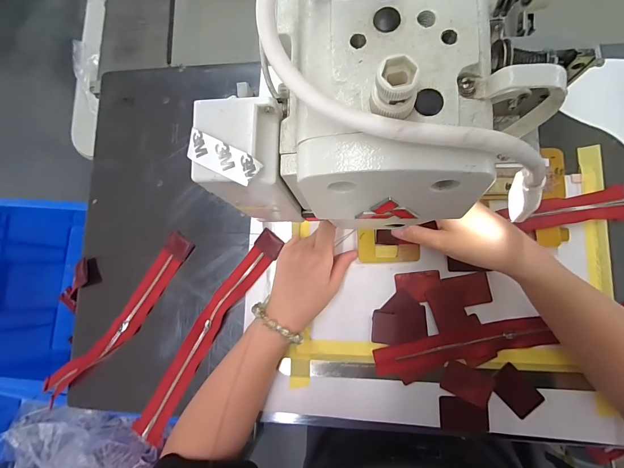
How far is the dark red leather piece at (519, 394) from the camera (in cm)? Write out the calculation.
Opposite edges: (497, 371), (534, 409)
Actual size: about 5.8 cm
Size in pixels = sqrt((534 - 497)^2 + (409 - 371)^2) = 53 px
Focal length: about 330 px
Distance from the camera = focal length * actual size / size in pixels = 330 * 5.8 / 53 = 36.1 cm
